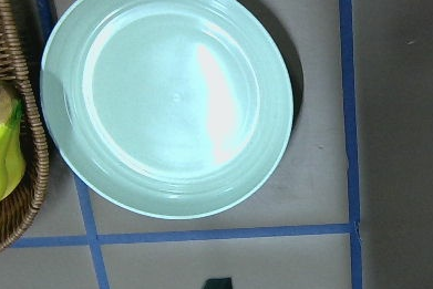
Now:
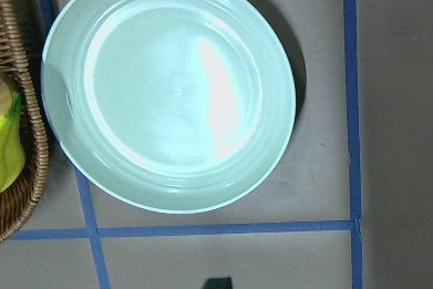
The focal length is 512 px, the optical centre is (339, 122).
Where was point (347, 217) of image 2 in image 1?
[345, 220]
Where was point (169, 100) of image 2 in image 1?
[168, 106]
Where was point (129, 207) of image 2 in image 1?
[128, 213]
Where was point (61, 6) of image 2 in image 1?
[59, 14]
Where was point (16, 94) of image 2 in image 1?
[16, 102]
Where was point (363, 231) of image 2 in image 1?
[362, 234]
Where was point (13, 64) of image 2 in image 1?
[13, 72]
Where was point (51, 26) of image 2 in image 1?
[50, 34]
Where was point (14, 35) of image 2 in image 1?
[14, 44]
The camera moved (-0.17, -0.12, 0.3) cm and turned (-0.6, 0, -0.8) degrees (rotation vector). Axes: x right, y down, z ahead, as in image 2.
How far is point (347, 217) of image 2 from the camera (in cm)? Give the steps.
In image 1: (345, 220)
Lens distortion: small
Without the rotation = (345, 220) rotated by (0.6, 0, 0.8) degrees = (344, 215)
Parallax in x = 344 - 347 = -3 px, too small to triangulate
Estimated depth ~ 45.4 cm
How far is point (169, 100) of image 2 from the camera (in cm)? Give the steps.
In image 1: (168, 106)
Lens distortion: small
Without the rotation = (168, 106) rotated by (0.6, 0, 0.8) degrees = (168, 98)
Parallax in y = 98 - 100 = -2 px, too small to triangulate
Estimated depth ~ 41.8 cm
